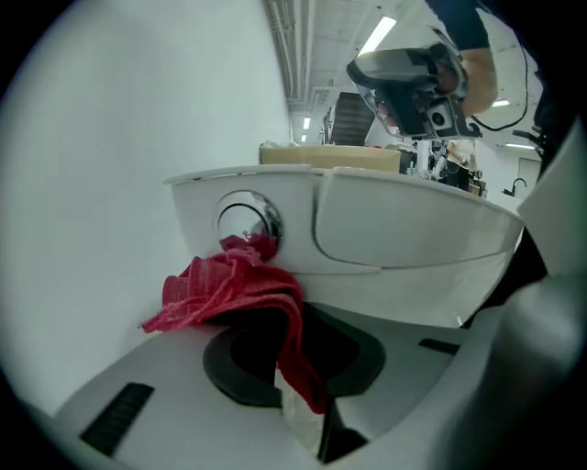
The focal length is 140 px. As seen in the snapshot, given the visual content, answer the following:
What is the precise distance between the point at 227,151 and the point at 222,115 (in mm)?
102

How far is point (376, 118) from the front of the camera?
280.2 cm

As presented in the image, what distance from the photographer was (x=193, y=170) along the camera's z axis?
215 mm

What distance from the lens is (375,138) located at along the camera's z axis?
10.194ft

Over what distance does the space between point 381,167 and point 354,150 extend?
0.182 meters

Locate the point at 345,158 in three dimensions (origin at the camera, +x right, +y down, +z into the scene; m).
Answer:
(0.277, -0.392, 0.634)

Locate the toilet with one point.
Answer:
(404,229)

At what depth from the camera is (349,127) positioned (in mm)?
3134

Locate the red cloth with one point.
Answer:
[234,288]

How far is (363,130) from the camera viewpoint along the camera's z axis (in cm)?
319.5

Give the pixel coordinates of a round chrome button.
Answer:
(245, 218)

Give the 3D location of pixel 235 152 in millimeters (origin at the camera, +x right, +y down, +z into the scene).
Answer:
(-180, -261, 388)

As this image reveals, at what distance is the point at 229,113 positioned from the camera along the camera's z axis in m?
0.315

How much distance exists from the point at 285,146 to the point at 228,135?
14.99 inches

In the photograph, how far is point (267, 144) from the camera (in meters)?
0.698

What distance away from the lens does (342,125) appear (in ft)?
10.232

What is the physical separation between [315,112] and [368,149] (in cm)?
392.3
